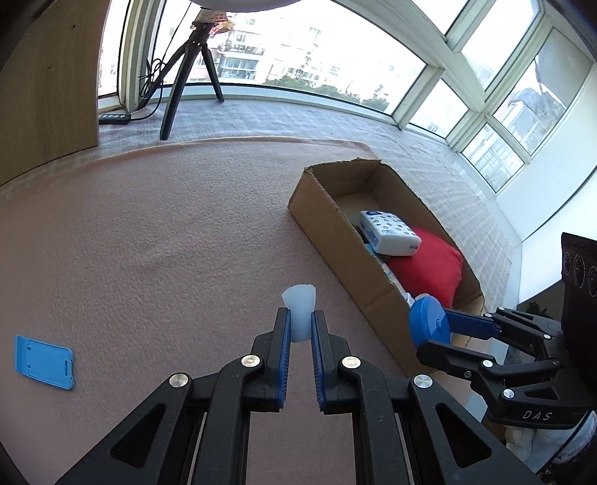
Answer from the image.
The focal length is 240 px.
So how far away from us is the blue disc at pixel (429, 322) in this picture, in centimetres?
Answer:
Roughly 13.6 centimetres from the viewpoint.
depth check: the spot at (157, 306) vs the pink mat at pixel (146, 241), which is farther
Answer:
The pink mat at pixel (146, 241), by depth.
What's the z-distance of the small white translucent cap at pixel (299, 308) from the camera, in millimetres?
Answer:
The camera is 119 millimetres from the small white translucent cap at pixel (299, 308).
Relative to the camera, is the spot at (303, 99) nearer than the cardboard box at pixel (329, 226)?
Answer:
No
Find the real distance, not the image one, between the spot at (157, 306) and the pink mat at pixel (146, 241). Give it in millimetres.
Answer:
69 millimetres or so.
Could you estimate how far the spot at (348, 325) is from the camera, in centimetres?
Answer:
Approximately 22.6 centimetres.
